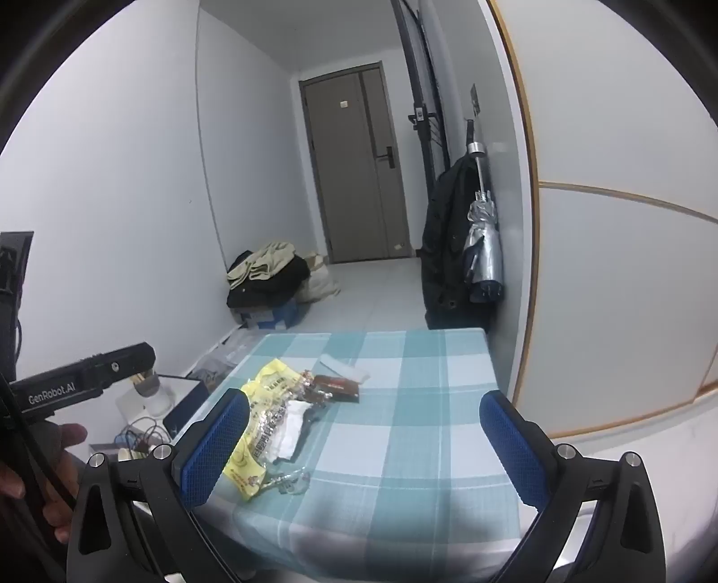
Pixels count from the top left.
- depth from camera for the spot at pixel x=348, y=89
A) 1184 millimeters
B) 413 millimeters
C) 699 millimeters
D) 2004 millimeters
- D
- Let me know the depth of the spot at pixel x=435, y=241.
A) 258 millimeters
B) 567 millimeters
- B
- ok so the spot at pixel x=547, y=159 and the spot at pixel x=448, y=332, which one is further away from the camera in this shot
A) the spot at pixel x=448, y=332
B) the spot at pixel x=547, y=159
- A
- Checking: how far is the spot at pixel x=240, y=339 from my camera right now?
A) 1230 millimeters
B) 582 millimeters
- A
